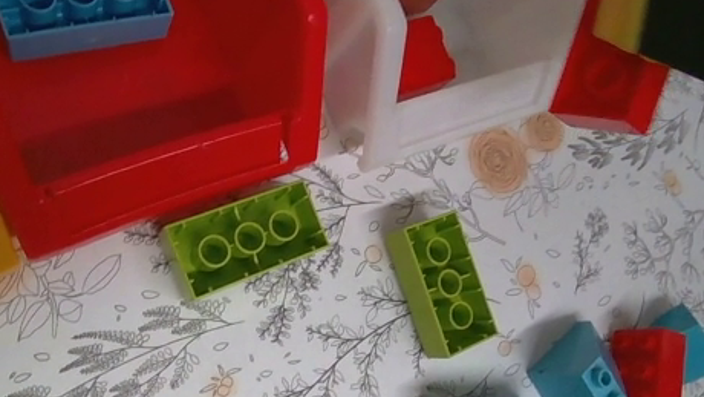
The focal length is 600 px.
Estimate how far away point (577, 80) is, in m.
0.206
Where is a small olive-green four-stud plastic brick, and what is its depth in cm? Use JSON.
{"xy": [225, 246], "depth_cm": 24.1}
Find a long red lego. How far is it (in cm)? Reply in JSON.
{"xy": [649, 356], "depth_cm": 32.0}
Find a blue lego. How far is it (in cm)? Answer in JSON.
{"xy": [65, 0], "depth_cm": 22.4}
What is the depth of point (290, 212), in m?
0.253
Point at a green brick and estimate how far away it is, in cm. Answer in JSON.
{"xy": [440, 279], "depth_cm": 27.9}
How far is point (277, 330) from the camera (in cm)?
26.9
